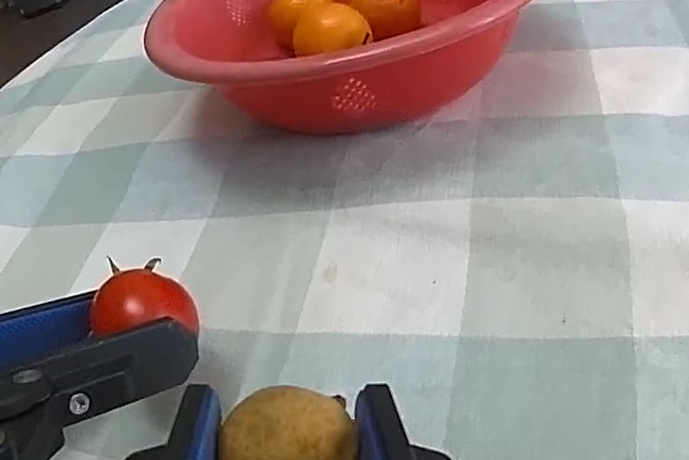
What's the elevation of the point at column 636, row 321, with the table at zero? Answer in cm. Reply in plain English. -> It's 0.0cm up.
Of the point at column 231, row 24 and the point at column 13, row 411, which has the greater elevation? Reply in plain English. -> The point at column 13, row 411 is higher.
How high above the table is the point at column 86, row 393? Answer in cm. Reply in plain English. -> Its height is 5.2cm.
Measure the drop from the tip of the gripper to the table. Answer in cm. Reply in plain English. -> The tips are 3.5cm up.
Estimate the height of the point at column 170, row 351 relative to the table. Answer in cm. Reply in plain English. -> It's 3.8cm up.
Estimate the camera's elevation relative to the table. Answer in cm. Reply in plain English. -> It's 14.8cm up.
